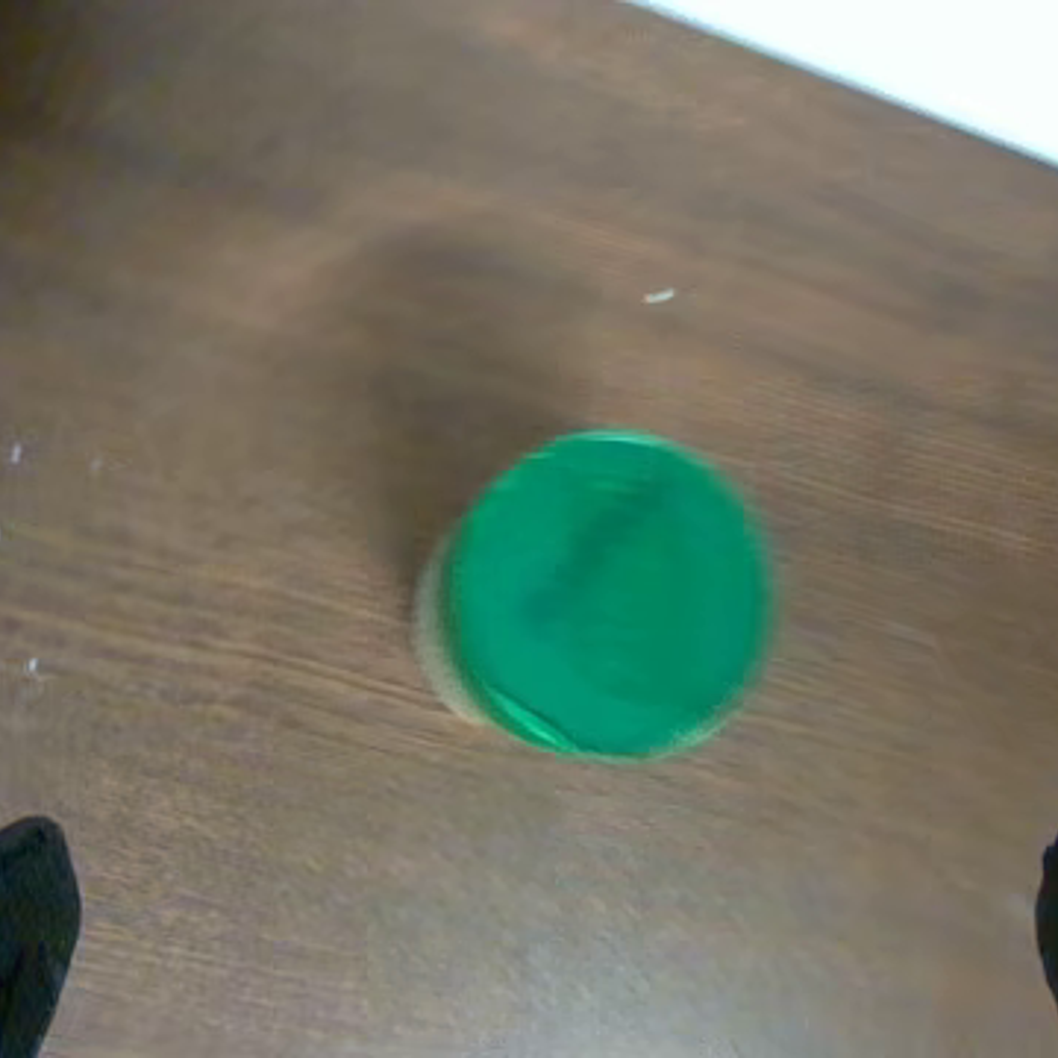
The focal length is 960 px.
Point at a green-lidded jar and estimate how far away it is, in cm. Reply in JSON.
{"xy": [598, 577], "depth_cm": 19.1}
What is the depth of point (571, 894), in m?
0.260
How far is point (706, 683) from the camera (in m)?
0.192
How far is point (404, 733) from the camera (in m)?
0.256
